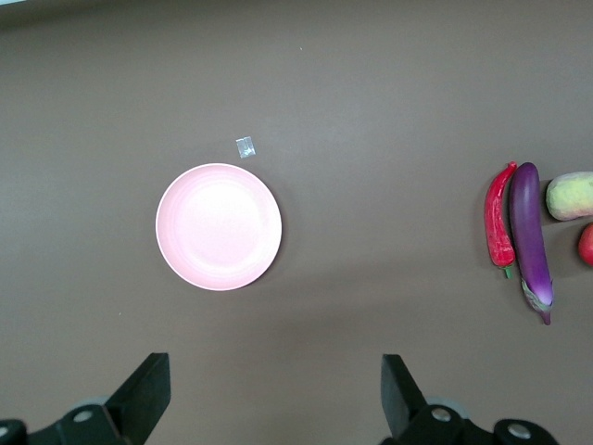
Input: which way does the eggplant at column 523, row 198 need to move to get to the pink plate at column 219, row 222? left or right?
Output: left
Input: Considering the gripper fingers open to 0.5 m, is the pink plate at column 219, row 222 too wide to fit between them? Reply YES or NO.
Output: NO
